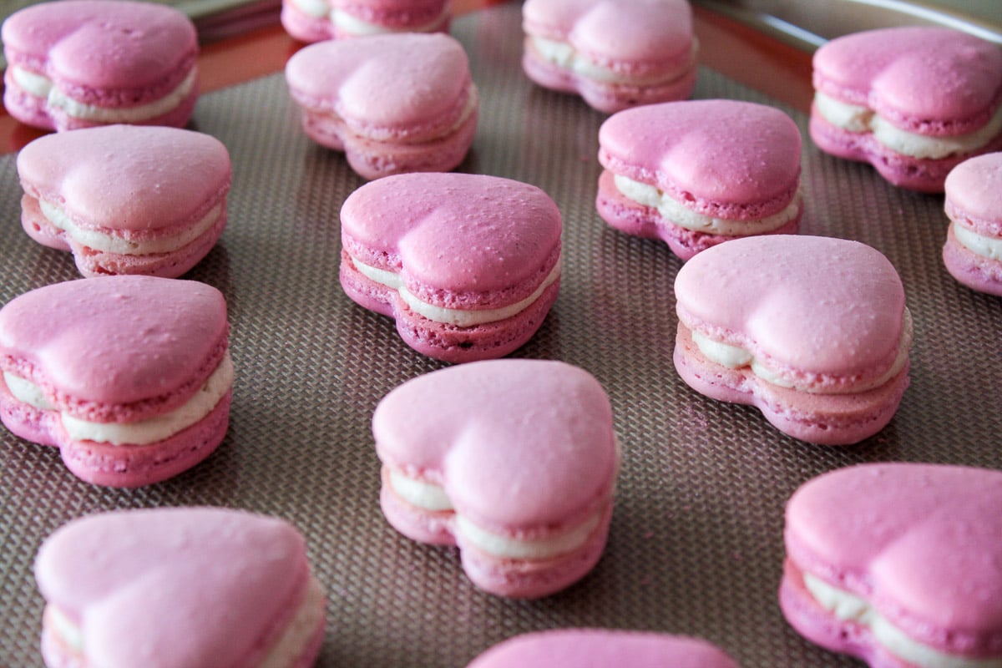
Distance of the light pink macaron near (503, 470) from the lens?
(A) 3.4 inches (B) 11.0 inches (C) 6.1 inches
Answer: B
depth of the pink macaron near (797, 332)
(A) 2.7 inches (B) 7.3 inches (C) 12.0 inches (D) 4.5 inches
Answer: C
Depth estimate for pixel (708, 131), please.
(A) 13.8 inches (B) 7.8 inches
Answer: A
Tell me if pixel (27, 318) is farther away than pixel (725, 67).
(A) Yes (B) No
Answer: B
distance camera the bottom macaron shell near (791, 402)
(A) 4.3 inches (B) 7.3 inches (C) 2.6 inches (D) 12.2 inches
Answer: D
